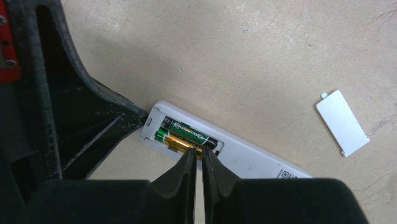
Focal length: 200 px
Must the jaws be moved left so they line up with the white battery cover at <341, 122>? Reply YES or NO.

NO

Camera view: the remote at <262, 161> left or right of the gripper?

right

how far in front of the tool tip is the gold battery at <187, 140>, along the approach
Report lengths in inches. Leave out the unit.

0.4

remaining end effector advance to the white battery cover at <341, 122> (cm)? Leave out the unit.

3.5

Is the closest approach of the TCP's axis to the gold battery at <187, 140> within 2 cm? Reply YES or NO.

YES

